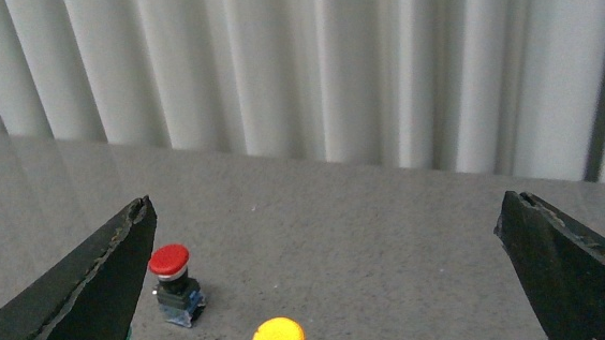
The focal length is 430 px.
The along-axis distance from the fingertips to the yellow cap @ column 280, row 337 works out to 113 millimeters.
Measured left/right from the fingertips, the yellow cap @ column 280, row 337 sits 7 millimeters left.
